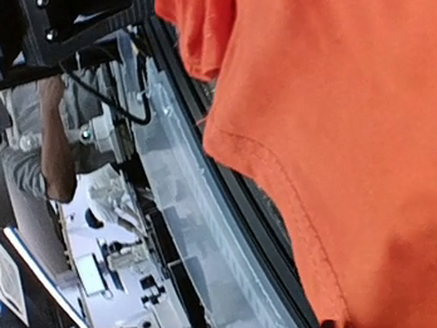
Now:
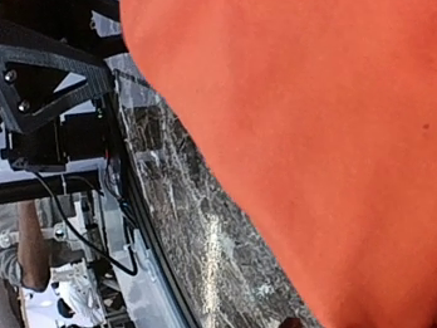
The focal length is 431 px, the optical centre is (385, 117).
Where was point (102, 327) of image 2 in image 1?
[143, 240]
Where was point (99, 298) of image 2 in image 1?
[139, 212]
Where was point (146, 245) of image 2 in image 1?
[160, 73]
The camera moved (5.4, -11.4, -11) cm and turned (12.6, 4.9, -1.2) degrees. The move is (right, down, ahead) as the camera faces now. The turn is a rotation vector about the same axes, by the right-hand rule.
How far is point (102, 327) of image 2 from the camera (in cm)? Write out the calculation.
Same point in image 1: (143, 240)
Lens distortion: too large to triangulate
Depth by eye ≈ 247.9 cm
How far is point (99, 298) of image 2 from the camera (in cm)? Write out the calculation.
Same point in image 1: (139, 212)
Lens distortion: too large to triangulate
Depth by eye ≈ 276.9 cm
